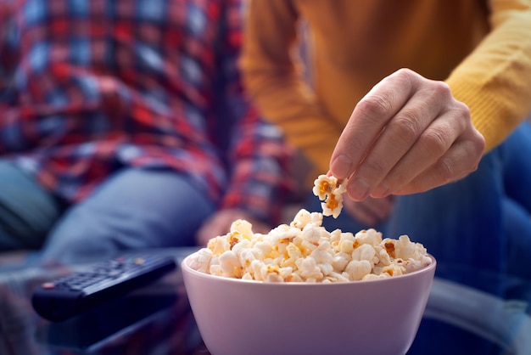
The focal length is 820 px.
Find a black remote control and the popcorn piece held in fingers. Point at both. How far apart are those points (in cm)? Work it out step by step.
Black remote control: pixel (97, 284), depth ≈ 63.2 cm
Popcorn piece held in fingers: pixel (330, 194), depth ≈ 49.8 cm
Difference across the image ≈ 18.3 cm
Depth difference = 63.2 - 49.8 = 13.4 cm
Total distance = √(difference across the image² + depth difference²) = √(18.3² + 13.4²) = 22.7 cm
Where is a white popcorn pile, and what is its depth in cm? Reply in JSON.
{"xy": [308, 253], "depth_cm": 47.6}
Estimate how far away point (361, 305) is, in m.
0.447
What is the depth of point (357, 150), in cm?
47.5
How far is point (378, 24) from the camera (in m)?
0.851
